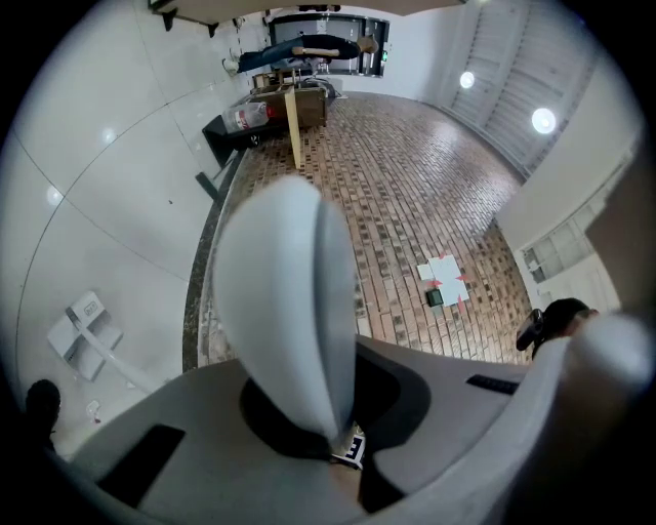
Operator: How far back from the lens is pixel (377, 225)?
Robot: 0.934 meters
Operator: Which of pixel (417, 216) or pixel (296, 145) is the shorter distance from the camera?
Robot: pixel (417, 216)
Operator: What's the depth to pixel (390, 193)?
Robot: 1.070 meters
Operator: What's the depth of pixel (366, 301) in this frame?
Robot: 0.730 meters
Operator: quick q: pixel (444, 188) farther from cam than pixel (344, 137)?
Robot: no
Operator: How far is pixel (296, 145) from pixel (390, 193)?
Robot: 0.877 meters
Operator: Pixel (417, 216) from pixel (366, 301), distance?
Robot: 0.706 meters
